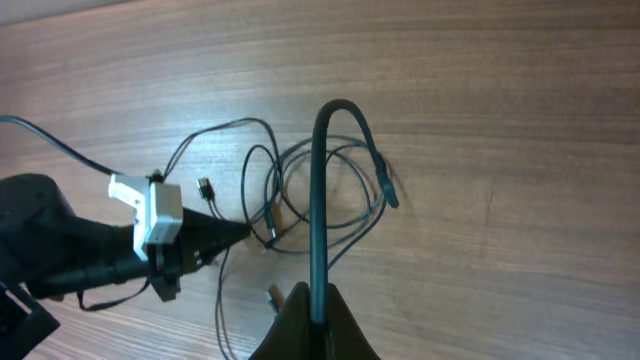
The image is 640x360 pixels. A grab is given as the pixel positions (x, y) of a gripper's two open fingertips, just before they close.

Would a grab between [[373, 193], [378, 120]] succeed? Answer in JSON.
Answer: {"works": true}

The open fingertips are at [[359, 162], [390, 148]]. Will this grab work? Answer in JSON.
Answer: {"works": true}

